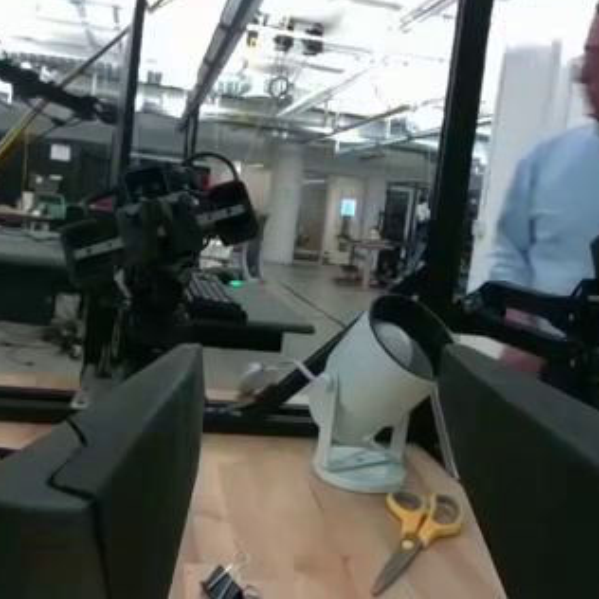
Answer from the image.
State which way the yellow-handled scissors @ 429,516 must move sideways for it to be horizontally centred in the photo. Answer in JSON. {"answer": "left"}
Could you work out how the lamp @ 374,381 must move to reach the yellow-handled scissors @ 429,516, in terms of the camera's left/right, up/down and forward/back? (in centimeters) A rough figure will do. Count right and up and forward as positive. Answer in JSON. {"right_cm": 5, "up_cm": -13, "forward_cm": -3}
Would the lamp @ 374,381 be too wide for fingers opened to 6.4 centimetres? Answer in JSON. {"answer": true}
